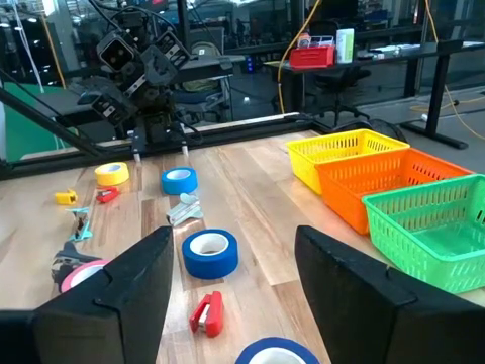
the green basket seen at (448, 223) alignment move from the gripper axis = 26.7 cm to the right, 12.2 cm down.
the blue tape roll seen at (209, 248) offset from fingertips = 1.1 cm to the left, 14.4 cm down, 22.5 cm forward.
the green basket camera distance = 37.7 cm.
